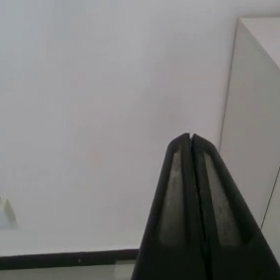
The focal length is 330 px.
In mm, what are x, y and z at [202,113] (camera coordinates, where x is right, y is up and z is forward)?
(137, 58, 702)

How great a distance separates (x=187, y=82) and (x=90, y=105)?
0.206 meters

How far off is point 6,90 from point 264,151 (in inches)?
19.63

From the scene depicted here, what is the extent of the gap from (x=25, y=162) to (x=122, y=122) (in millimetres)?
252

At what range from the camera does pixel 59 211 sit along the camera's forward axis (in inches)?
34.64

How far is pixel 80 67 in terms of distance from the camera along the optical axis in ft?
2.088

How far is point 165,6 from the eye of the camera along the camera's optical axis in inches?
22.68

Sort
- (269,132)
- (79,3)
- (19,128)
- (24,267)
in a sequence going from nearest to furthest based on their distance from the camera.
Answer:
(269,132) → (79,3) → (19,128) → (24,267)

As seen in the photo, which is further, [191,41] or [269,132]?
[191,41]

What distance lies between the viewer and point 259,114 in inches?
18.76

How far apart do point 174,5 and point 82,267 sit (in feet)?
2.683

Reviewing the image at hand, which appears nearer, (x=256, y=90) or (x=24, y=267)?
(x=256, y=90)

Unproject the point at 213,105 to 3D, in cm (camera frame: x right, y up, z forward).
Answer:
(15.9, 7.4, 69.1)

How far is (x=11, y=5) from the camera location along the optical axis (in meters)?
0.573

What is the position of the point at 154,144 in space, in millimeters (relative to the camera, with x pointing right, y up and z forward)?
(33, -12, 751)

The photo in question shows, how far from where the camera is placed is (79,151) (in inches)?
29.88

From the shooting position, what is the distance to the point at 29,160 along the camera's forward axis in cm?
76.9

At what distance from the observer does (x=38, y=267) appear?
3.343ft

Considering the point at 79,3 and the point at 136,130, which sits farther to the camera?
the point at 136,130

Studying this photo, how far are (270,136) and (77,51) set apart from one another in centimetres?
38.1

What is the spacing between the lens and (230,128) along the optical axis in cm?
65.0

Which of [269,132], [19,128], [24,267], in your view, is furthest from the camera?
[24,267]

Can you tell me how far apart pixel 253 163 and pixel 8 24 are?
18.92 inches
